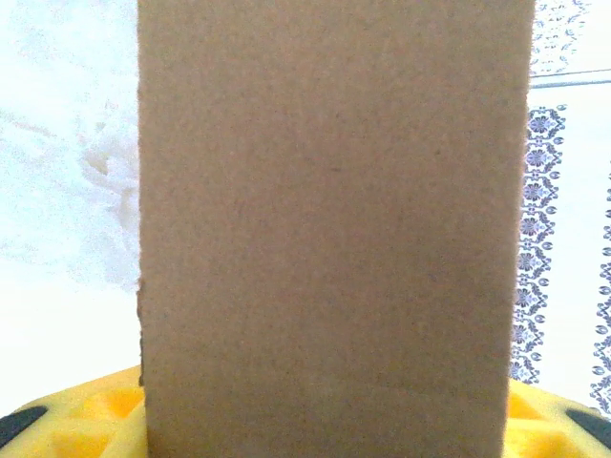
Please report the distance between the lens and the surface at (42, 377). Give it in millimeters.
168 mm.
Okay, the surface at (84, 220) versus the surface at (398, 124): which one's closer to the camera?
The surface at (398, 124).
From where the camera sits, does the surface at (605, 354) lie nearer than the surface at (555, 111)?
Yes.
How far off is the surface at (65, 282) from whoever took this picture, in millimeters?
172 mm.
If I drew a straight line from the surface at (65, 282) to the surface at (605, 354), how long would it be, in millimeters?
692 mm.
Where along the depth axis is the surface at (110, 172), counting from the camera, in millimeters?
186 mm.
